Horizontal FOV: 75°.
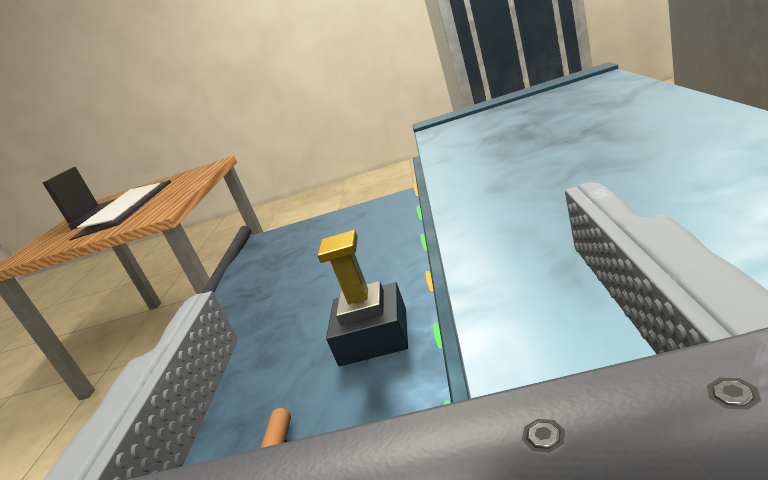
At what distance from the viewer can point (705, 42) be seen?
2.253 metres

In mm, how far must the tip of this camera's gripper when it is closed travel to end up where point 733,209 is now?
246

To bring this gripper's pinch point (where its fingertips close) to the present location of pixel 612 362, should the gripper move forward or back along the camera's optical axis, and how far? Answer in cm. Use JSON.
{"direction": "forward", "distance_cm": 6.4}

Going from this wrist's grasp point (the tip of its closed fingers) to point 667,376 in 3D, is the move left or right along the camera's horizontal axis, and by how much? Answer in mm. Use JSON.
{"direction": "right", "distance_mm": 32}

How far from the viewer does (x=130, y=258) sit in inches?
123.63

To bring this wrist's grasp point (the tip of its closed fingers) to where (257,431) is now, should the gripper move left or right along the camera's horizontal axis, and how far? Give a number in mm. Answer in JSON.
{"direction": "left", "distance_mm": 142}

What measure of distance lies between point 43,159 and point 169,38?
1.653 metres

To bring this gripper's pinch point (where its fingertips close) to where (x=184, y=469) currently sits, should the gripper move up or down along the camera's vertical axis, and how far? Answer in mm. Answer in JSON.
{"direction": "down", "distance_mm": 23}

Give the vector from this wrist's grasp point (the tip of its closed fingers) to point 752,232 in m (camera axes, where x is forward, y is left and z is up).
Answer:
(0.113, -0.195, 0.013)

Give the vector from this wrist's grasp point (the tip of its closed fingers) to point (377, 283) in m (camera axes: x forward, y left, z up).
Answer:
(0.485, 0.010, -0.046)

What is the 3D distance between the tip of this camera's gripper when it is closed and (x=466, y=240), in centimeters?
21.6

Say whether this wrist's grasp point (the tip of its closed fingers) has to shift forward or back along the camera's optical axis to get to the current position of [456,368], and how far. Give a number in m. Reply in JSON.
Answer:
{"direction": "forward", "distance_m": 0.137}

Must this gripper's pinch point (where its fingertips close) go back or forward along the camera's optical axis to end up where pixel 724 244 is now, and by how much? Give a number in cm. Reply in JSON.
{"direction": "forward", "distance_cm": 11.2}

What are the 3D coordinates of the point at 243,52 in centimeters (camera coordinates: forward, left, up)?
(410.4, 114.5, 152.9)

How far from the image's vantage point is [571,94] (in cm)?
62.1

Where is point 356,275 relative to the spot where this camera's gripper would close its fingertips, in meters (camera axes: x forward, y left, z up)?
(0.441, 0.034, -0.033)

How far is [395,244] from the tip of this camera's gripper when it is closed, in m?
0.721

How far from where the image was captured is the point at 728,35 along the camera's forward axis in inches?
81.99

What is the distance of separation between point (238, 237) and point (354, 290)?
585 mm

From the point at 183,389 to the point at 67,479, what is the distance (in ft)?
0.115
